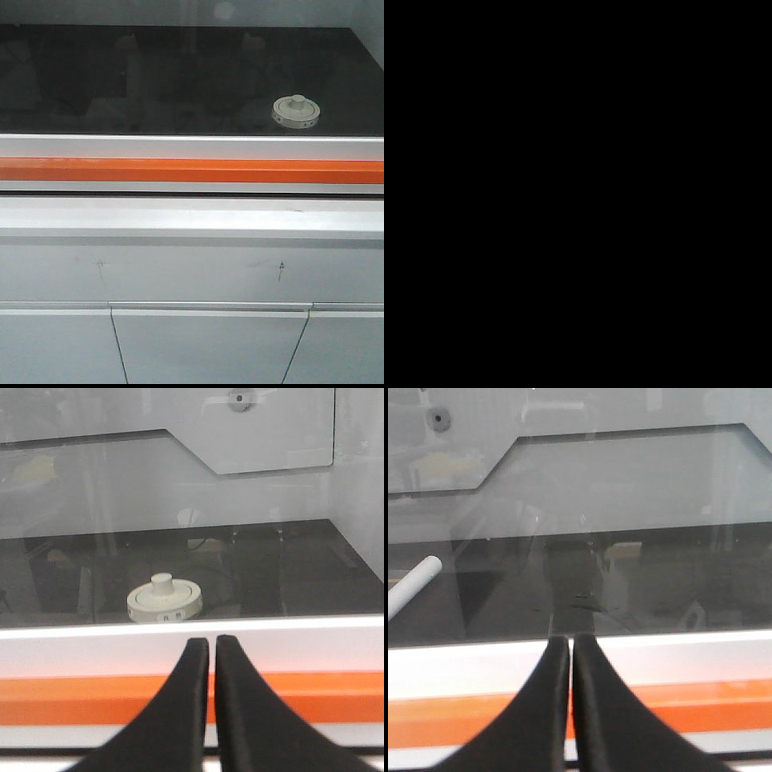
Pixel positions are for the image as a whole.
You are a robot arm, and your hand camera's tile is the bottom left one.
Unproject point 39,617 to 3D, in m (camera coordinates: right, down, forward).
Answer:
(-0.225, 0.055, 0.608)

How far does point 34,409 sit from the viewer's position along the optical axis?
3.034 ft

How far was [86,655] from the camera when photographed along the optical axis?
0.296 meters

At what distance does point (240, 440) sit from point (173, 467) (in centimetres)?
17.3

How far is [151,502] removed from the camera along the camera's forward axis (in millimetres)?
1002

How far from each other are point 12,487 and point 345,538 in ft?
2.680

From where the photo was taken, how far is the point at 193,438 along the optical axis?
90.6cm

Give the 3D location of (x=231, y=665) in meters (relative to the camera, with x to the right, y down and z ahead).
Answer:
(0.010, 0.020, 0.096)

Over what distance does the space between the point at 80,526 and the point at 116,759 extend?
40.94 inches

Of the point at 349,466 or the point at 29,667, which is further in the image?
the point at 349,466

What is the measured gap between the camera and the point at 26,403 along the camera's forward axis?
921 mm

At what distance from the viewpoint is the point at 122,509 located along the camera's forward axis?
102.0cm

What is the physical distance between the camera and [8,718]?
29.7 centimetres

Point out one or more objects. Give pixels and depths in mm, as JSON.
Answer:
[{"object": "glassware", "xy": [163, 599], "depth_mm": 428}]

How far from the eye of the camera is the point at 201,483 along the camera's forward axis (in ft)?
3.166

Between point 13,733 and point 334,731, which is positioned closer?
point 334,731

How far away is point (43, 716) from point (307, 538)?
67.4 centimetres

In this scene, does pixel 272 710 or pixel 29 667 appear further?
pixel 29 667
